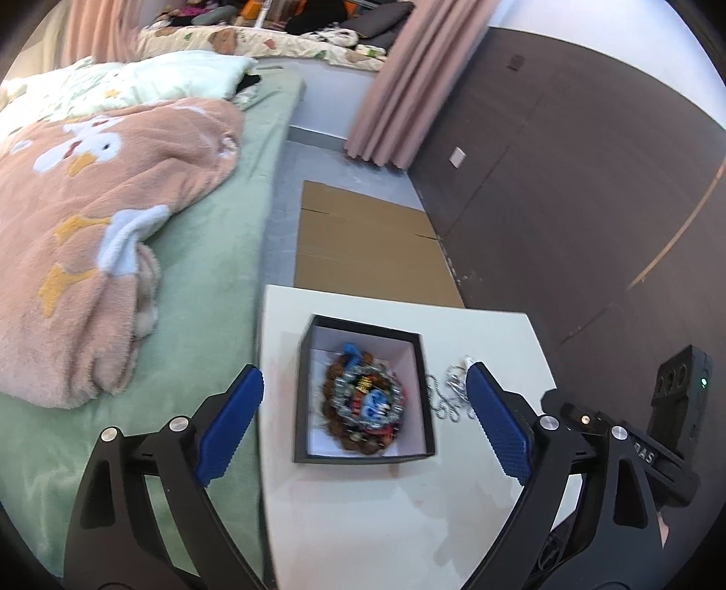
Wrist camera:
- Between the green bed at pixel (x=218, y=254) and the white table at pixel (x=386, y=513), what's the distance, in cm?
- 33.2 cm
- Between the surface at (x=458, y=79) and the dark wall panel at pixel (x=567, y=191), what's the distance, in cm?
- 111.3 cm
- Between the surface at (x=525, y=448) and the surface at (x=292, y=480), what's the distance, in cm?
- 19.9 cm
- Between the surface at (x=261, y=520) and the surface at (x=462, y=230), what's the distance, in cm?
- 126.2 cm
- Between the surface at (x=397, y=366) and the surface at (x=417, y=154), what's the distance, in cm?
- 173.9 cm
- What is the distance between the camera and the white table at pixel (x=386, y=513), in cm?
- 19.4 cm
